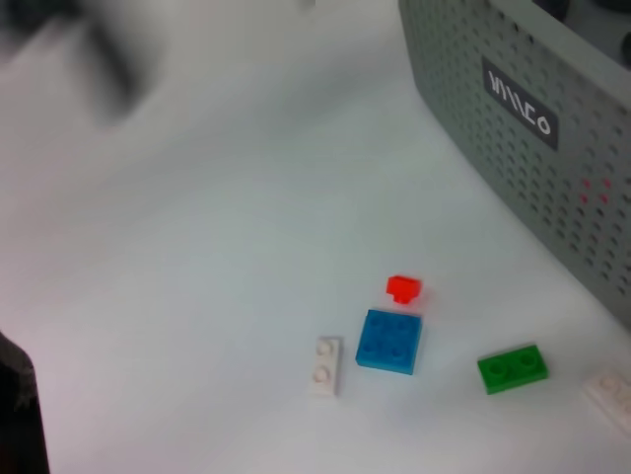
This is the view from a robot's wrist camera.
**Question:** Compared with point <235, 74>, is point <89, 298> closer to the camera? Return a boolean.
**Answer:** True

**Question:** In three-dimensional space, how far apart are point <453, 315> and point <441, 77>?
**Answer:** 13.7 centimetres

**Question:** Depth of point <325, 263> from the viewer?
**Answer:** 37.6 centimetres

